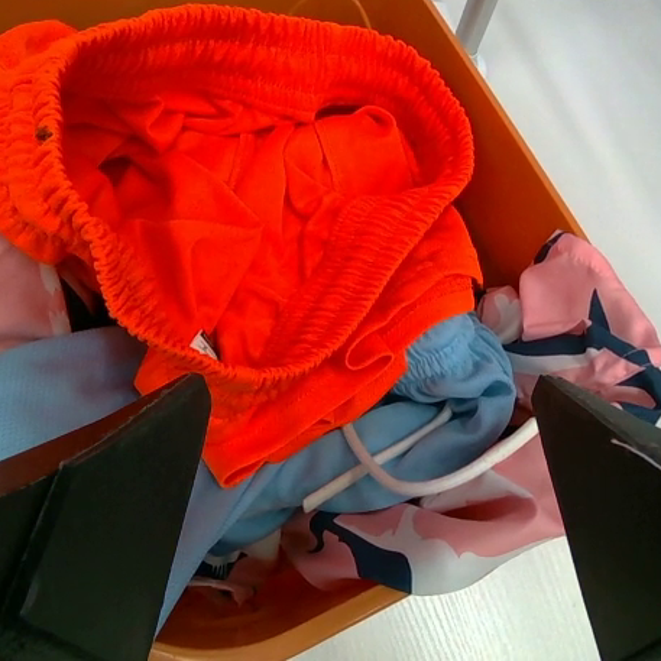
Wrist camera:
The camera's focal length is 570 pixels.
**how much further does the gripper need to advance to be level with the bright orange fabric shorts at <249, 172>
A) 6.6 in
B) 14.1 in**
A)

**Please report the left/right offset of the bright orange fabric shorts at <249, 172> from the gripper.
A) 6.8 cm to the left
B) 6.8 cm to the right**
A)

